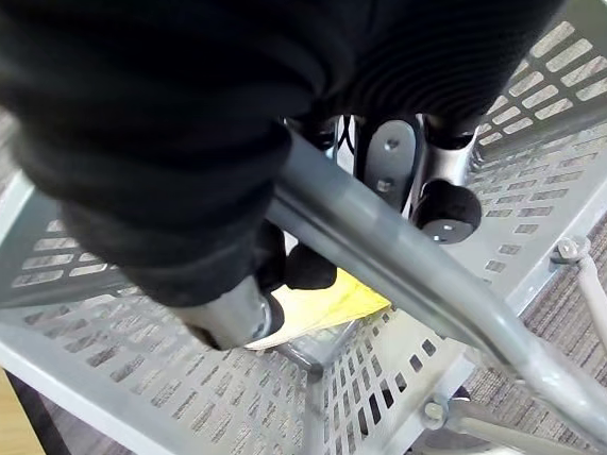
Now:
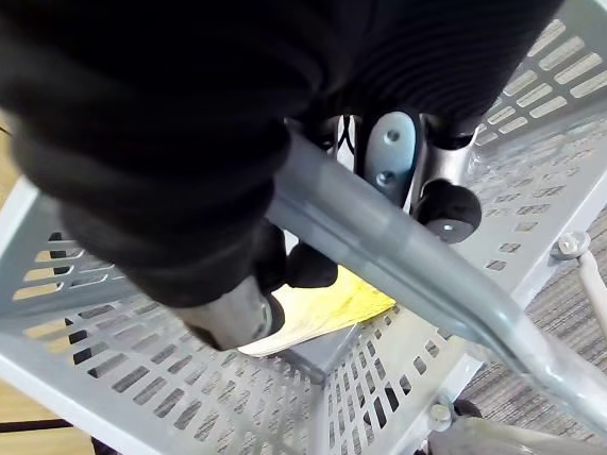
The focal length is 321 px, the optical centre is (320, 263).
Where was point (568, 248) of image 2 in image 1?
moved
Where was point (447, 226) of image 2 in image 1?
on the gripper
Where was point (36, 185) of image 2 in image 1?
on the gripper
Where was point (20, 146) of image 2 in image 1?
on the gripper
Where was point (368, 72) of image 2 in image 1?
on the gripper
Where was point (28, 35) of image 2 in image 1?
on the gripper
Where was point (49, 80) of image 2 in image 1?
on the gripper
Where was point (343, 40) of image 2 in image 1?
on the gripper
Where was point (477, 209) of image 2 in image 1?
on the gripper
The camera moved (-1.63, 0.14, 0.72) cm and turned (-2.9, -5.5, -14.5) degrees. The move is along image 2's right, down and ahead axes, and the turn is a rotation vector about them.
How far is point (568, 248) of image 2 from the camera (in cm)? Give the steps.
In image 1: it moved, so can't triangulate
Estimated depth ≈ 16.8 cm
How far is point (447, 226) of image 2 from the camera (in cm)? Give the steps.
In image 1: it moves with the camera, so can't triangulate
Estimated depth ≈ 10.9 cm
